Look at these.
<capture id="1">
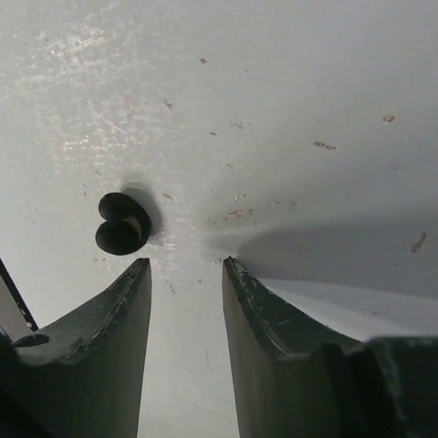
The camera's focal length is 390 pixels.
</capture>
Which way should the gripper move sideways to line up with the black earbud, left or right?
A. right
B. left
B.
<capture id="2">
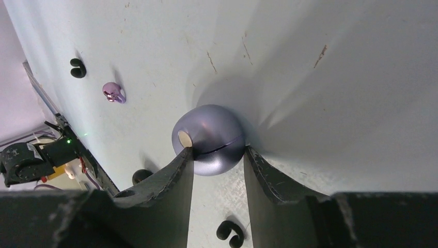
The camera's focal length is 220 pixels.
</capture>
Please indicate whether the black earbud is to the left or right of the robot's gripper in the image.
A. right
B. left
B.
